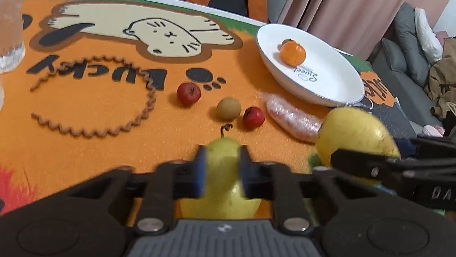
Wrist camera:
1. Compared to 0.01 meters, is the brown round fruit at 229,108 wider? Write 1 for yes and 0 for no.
1
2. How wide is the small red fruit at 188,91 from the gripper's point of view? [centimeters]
2.6 centimeters
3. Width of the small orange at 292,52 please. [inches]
1.8 inches
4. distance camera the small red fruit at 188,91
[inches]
10.6 inches
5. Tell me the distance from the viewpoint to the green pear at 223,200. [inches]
4.9 inches
